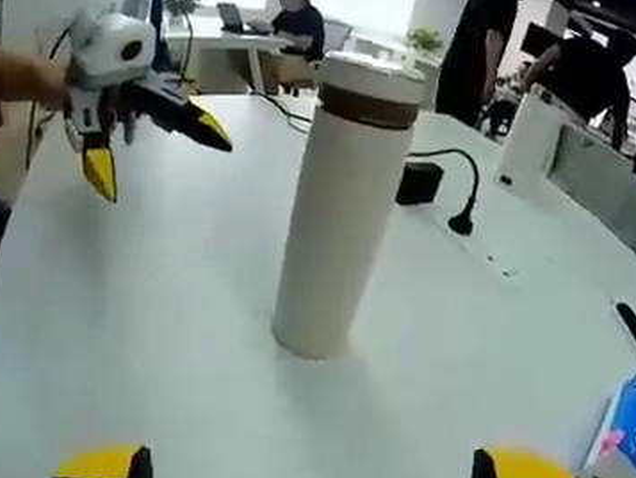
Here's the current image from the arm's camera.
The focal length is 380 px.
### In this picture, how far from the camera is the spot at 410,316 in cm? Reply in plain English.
The spot at 410,316 sits about 36.2 centimetres away.

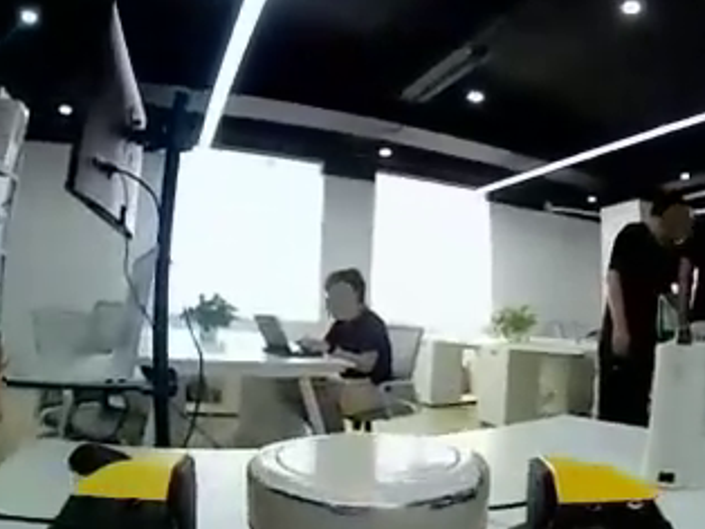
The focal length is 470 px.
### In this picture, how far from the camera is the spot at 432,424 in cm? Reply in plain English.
The spot at 432,424 sits about 380.4 centimetres away.

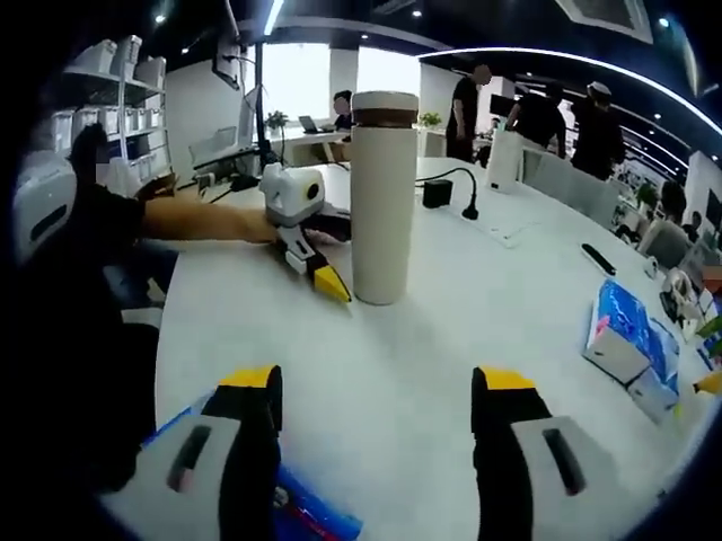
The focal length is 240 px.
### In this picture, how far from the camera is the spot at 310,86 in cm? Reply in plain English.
The spot at 310,86 sits about 341.4 centimetres away.

